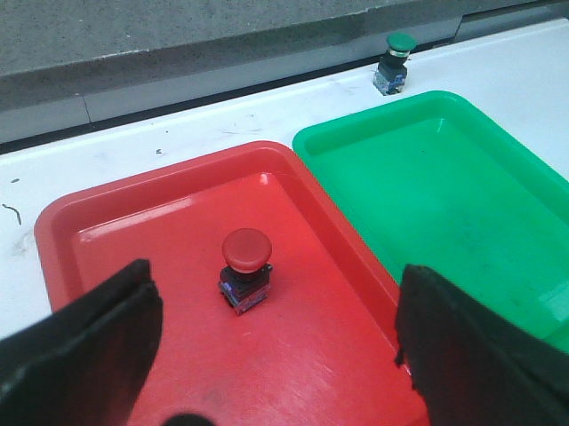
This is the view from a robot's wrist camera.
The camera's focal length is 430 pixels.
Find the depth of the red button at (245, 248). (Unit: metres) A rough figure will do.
0.33 metres.

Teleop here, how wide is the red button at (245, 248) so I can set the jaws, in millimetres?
37 millimetres.

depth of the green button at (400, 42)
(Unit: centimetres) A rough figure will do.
58 centimetres.

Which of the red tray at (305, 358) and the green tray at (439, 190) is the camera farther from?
The green tray.

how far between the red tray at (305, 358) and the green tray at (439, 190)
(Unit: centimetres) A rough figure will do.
26 centimetres.

